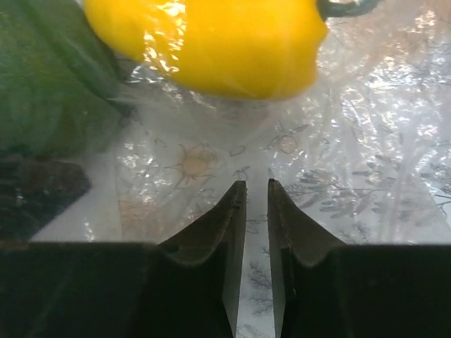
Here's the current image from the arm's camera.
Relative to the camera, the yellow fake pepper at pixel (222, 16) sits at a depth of 3.9 inches.
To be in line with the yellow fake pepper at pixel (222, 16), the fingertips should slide 0.4 inches left.
